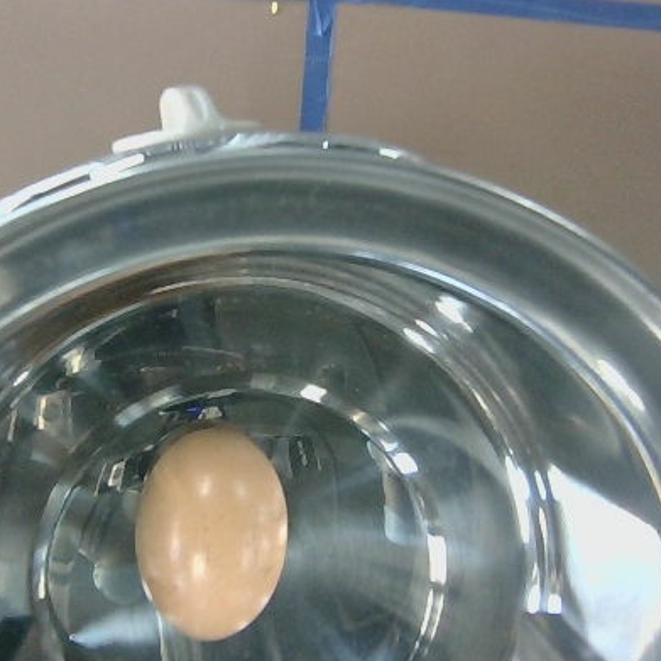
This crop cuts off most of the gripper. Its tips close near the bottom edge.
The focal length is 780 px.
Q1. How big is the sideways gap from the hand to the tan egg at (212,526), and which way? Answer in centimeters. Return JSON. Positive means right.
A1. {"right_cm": -1.3}

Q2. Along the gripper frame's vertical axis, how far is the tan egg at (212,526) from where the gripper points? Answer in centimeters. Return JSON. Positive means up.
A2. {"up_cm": 0.5}

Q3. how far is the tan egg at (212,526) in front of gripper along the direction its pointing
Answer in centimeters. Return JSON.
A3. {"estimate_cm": 4.9}

